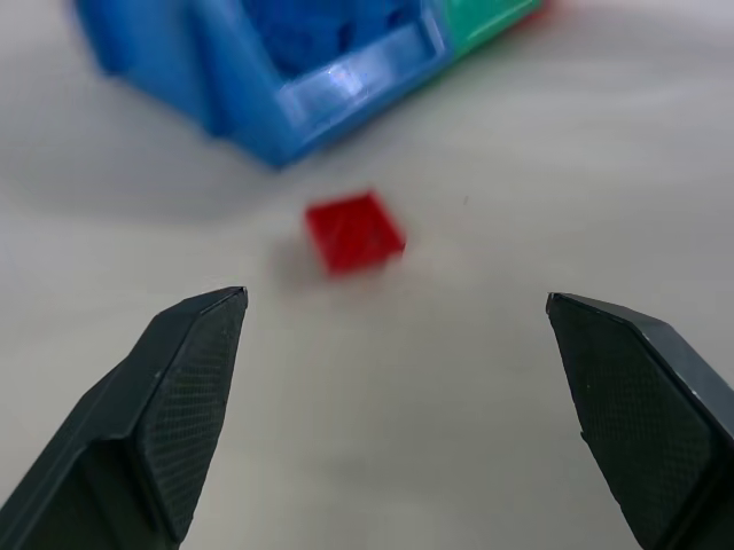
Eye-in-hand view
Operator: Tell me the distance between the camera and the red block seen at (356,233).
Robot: 6.9 inches
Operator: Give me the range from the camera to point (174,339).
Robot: 2.7 inches
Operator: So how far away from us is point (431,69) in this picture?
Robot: 9.1 inches
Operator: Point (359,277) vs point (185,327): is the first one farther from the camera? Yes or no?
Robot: Yes
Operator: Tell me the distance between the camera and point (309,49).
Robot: 10.3 inches
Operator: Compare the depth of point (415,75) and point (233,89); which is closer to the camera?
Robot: Point (233,89)
